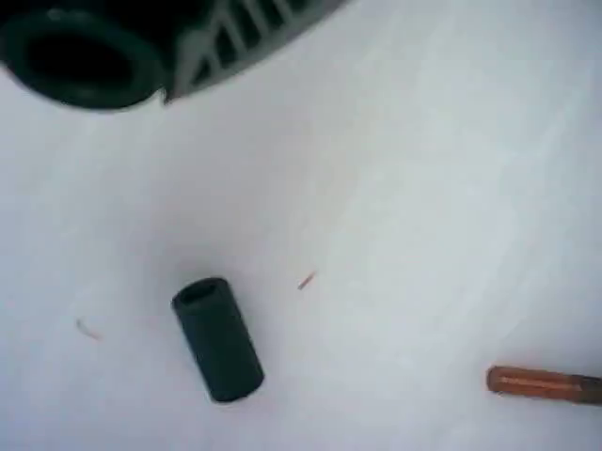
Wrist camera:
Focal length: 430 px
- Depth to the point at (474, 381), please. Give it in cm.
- 25.4 cm
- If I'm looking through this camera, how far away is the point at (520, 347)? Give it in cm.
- 25.7 cm
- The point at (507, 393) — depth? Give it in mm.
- 247 mm
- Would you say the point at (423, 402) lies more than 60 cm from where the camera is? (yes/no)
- no
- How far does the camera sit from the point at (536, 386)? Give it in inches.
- 9.5 in
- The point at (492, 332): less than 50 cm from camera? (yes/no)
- yes
